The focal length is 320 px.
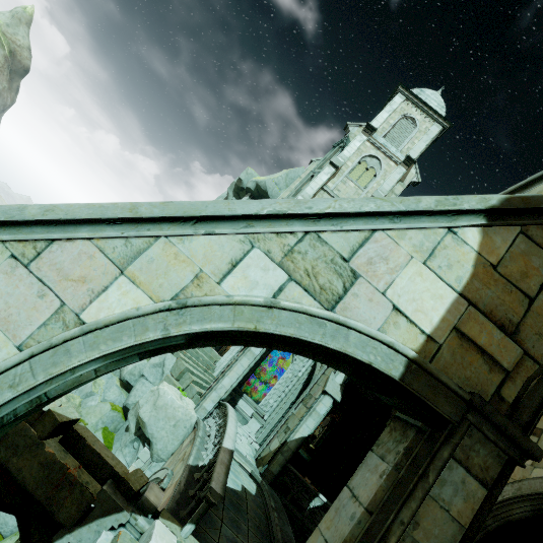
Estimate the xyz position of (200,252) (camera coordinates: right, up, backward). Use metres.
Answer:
(-0.70, 0.19, -3.13)

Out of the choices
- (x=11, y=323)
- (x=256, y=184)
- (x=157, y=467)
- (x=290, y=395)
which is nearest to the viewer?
(x=11, y=323)

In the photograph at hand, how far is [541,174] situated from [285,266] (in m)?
3.46

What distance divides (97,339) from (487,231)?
407cm

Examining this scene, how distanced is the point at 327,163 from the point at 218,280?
2467cm

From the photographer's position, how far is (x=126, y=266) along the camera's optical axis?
3.01 meters

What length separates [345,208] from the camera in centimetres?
330

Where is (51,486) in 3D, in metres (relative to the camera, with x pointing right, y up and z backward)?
(-4.12, -4.01, -5.99)

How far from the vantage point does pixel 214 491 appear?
6705 mm

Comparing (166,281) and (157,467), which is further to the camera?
(157,467)

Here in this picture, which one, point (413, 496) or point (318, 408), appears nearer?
point (413, 496)

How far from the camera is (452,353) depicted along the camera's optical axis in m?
3.27

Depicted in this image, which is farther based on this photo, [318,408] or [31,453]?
[318,408]

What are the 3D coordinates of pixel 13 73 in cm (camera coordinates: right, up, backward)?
(-4161, 3195, -4960)

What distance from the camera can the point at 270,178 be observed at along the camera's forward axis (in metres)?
29.6

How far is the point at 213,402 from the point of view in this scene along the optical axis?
15448mm

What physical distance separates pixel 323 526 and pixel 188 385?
15.6m

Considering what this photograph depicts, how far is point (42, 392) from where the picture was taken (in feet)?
9.07

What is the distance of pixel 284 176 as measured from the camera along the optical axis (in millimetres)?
30428

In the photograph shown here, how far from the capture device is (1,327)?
9.08 feet

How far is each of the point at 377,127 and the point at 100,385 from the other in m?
28.4

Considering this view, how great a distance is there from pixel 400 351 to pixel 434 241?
1.24 meters

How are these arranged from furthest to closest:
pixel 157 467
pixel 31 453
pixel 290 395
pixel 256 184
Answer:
1. pixel 256 184
2. pixel 290 395
3. pixel 157 467
4. pixel 31 453
